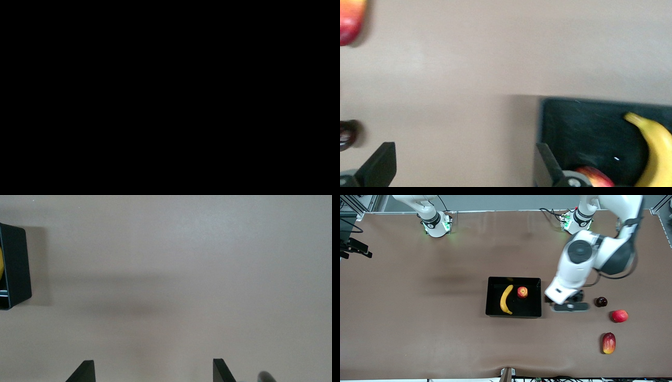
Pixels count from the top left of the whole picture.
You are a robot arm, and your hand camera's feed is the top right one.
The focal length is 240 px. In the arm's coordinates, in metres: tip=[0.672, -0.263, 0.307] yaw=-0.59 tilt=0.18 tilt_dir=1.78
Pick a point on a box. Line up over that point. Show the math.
Box: at (569, 124)
Going straight down, the gripper lands at: (495, 103)
Error right in the picture ≈ 0.140 m
Error up in the picture ≈ -0.041 m
Picture right, in the arm's axes = (cos(yaw), sin(yaw)) = (cos(-0.59), sin(-0.59)) = (0.831, -0.556)
Picture up, in the arm's axes = (-sin(yaw), cos(yaw)) = (0.556, 0.831)
Move = error right × picture right + error up × picture up = 0.140 × (0.831, -0.556) + (-0.041) × (0.556, 0.831) = (0.094, -0.112) m
Target = tip + move = (0.672, -0.263) + (0.094, -0.112) = (0.766, -0.375) m
Length of the move = √(0.094² + (-0.112)²) = 0.146 m
Lined up before the move (within 0.02 m)? 0.146 ≥ 0.02, so no
